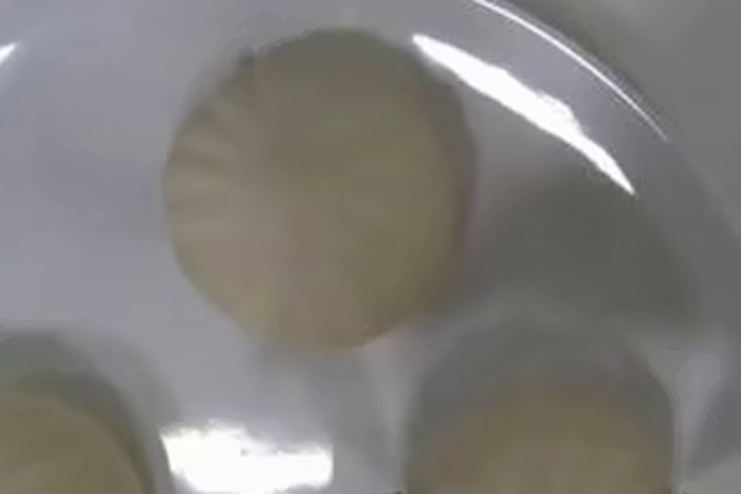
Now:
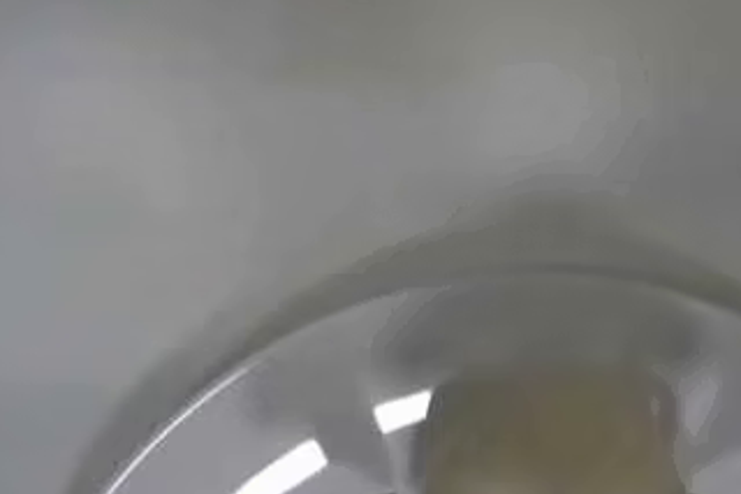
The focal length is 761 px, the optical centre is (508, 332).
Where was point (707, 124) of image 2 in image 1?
out of view
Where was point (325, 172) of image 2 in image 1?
out of view
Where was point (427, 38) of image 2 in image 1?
out of view
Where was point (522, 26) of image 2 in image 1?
out of view
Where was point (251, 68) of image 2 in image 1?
out of view
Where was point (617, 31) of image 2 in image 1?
out of view
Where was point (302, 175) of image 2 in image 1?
out of view
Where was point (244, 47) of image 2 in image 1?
out of view
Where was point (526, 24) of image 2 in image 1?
out of view
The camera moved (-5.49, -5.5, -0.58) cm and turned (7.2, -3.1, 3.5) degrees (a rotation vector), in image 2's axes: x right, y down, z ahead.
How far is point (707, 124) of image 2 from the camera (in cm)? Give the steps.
In image 1: out of view, so can't triangulate
Depth: about 25.9 cm
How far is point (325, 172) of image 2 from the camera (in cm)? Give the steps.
In image 1: out of view, so can't triangulate
Depth: about 25.0 cm
